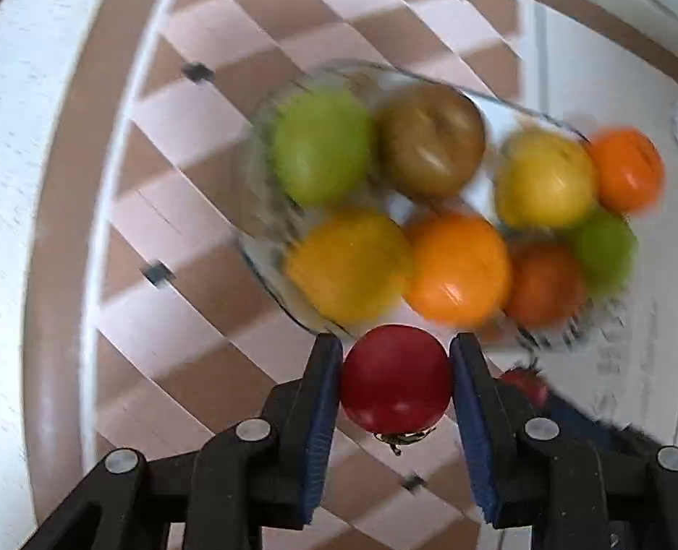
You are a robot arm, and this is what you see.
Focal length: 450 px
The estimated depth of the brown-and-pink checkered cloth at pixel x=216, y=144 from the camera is 24.8 cm.
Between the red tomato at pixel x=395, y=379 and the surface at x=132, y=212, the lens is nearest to the red tomato at pixel x=395, y=379.
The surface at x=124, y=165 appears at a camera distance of 23.5 cm.
